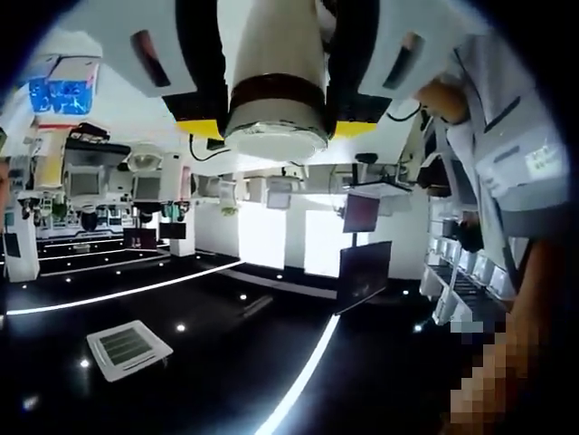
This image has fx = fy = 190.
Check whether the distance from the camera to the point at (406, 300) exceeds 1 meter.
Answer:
yes
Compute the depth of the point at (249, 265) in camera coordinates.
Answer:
approx. 5.71 meters
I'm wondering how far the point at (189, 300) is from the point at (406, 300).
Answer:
approx. 4.75 meters
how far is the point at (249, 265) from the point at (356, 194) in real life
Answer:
approx. 5.10 meters
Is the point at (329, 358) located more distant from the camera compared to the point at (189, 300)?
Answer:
no
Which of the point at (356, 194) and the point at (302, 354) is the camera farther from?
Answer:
the point at (302, 354)
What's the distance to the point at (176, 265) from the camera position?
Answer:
approx. 5.29 meters
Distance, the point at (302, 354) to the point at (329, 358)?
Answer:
approx. 0.41 meters
